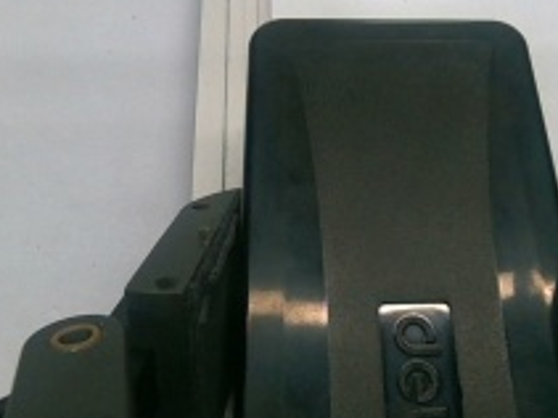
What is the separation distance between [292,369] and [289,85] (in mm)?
46

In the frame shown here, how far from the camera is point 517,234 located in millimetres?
81

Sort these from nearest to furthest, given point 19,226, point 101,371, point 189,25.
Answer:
1. point 101,371
2. point 19,226
3. point 189,25

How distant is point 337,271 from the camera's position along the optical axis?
81 mm

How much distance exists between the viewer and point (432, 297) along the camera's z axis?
78 mm

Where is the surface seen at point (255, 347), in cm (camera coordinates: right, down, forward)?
(-0.3, 1.9, 7.7)

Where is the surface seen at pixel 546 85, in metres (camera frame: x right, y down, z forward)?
(0.065, -0.030, 0.136)

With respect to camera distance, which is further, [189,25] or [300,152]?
[189,25]

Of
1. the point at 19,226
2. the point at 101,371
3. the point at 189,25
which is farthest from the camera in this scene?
the point at 189,25

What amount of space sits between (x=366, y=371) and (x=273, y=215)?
26mm

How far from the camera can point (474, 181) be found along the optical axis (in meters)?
0.085

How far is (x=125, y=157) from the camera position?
140mm

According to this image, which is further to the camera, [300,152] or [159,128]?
[159,128]

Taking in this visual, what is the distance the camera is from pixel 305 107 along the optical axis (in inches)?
3.66

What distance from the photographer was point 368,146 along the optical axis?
0.291 feet

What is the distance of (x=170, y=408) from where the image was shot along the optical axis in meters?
0.072

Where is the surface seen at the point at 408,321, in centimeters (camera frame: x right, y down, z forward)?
(1.8, 1.5, 7.6)

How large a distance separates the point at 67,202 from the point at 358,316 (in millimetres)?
84

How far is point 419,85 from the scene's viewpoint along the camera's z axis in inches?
3.66

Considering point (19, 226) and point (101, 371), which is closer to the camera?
point (101, 371)

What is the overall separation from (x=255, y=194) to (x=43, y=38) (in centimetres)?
10.2

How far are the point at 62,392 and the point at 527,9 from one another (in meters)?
0.142

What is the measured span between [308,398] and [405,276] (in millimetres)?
21
